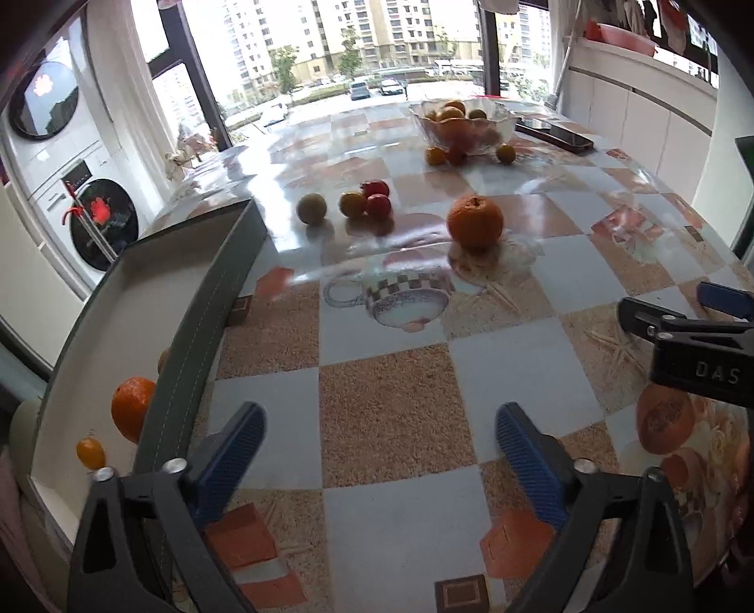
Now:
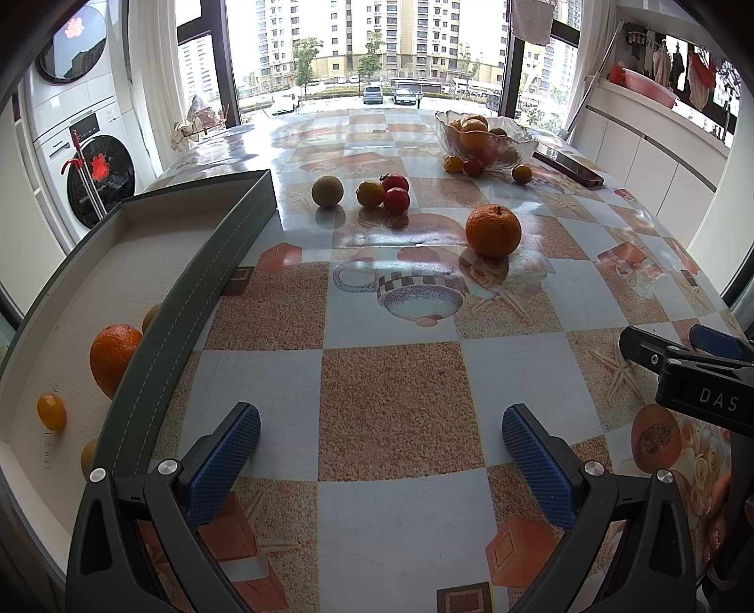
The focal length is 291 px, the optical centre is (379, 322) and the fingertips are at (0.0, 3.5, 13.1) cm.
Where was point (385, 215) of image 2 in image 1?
[370, 222]
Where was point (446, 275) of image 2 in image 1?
[431, 276]
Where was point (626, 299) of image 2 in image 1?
[625, 268]
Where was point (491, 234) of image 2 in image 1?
[472, 226]
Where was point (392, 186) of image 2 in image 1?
[372, 193]
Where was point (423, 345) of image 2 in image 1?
[411, 351]
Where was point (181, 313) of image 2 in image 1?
[190, 349]
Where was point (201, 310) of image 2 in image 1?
[208, 344]
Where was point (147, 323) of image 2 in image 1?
[161, 364]
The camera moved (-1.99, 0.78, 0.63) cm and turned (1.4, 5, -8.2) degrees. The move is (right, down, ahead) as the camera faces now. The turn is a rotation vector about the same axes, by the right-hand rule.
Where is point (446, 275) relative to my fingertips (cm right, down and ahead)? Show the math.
In image 1: (431, 276)
Lens distortion: small
Corrected for the turn = (431, 276) rotated by (-1.4, -5, 8.2) degrees = (410, 290)
Shift in x = 410 - 446 = -36 px
Pixels from centre = 410 - 379 = 31 px
Depth = (focal length × move right - pixels from centre × move ahead) / shift = (291 × (-1.99) - 31 × 0.63) / (-36) = (-579.09 - 19.53) / (-36) = -598.62 / (-36) = 16.6 cm
Right of the camera = (x - centre x) × depth / focal length = (446 - 379) × 16.6 / 291 = 3.8 cm
Down from the camera = (y - centre y) × depth / focal length = (275 - 322) × 16.6 / 291 = -2.7 cm
From the fingertips = (right, down, depth) - fingertips = (3.8, -2.7, 16.6) - (0.0, 3.5, 13.1) = (3.8, -6.2, 3.5) cm
Would the fingertips close on that exact spot? no
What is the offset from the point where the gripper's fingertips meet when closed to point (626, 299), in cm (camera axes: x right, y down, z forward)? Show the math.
In image 1: (625, 268)
Lens distortion: too large to triangulate
Depth by eye ≈ 15.8 cm
Right of the camera ≈ 18.4 cm
Down from the camera ≈ -1.7 cm
From the fingertips = (right, down, depth) - fingertips = (18.4, -1.7, 15.8) - (0.0, 3.5, 13.1) = (18.4, -5.2, 2.7) cm
Would the fingertips close on that exact spot? no
